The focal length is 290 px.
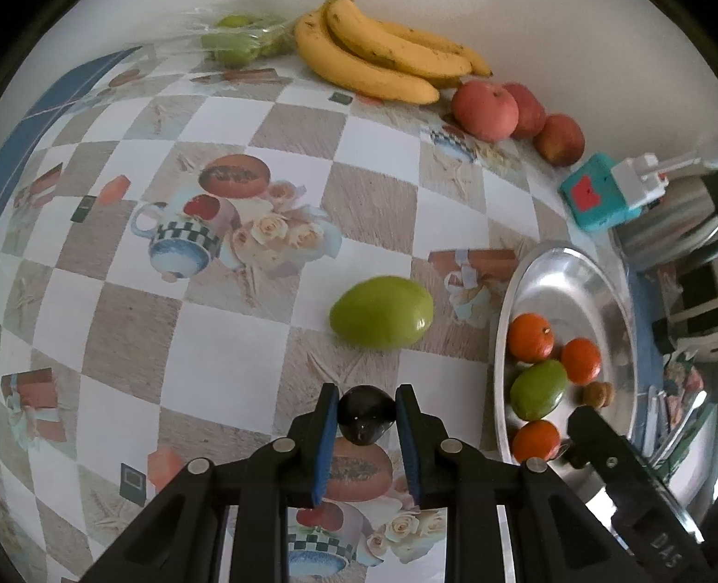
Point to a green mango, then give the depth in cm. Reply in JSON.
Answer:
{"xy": [382, 311], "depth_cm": 13.3}

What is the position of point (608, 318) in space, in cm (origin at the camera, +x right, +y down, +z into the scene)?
(26.0, 2.1, 21.1)

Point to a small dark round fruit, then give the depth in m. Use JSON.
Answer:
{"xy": [365, 418], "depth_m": 0.108}

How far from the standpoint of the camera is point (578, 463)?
0.153 metres

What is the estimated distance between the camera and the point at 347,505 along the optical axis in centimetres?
12.4

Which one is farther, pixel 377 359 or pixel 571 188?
pixel 571 188

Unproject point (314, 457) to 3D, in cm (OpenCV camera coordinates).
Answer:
(-1.3, 4.5, 6.8)

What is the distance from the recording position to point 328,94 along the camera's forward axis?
8.58 inches

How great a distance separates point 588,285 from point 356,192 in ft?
0.764

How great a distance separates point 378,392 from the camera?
11.5 centimetres

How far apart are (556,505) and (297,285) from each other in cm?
15.4

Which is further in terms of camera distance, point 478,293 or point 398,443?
point 478,293

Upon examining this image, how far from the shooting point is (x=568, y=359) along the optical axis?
0.579 ft

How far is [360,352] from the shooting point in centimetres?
15.6

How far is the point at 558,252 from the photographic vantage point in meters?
0.189

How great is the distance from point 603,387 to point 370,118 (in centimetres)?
31.6

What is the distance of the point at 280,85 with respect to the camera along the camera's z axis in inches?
8.28

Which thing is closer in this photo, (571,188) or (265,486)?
(265,486)

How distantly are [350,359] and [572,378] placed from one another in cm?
17.9
